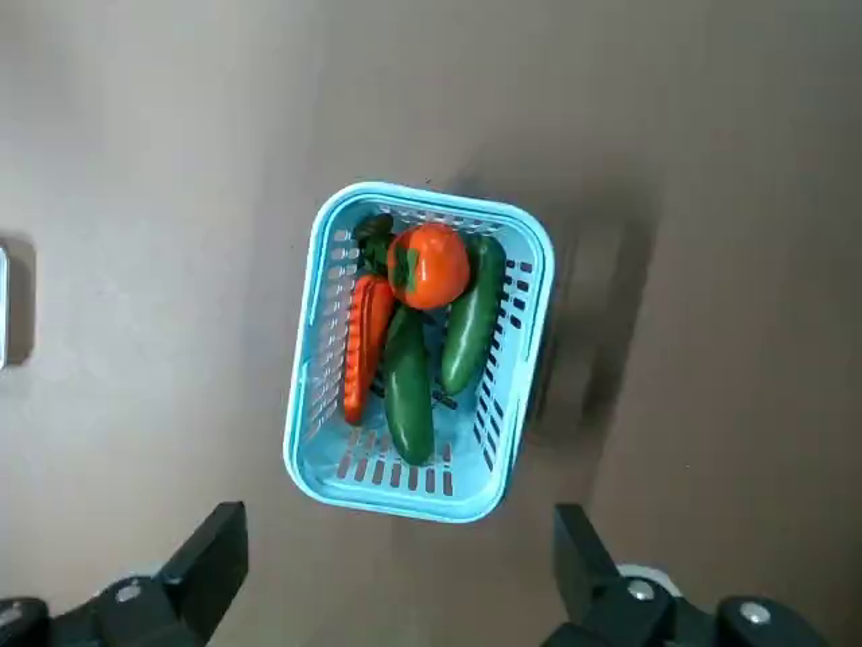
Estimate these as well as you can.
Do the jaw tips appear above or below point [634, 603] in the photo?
above
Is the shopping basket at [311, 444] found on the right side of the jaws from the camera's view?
no
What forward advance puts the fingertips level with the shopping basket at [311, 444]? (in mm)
325
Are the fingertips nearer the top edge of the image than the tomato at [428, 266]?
no
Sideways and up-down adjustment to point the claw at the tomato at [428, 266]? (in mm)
right 4 and up 71
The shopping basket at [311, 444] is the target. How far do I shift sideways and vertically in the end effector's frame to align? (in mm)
left 106 and down 95
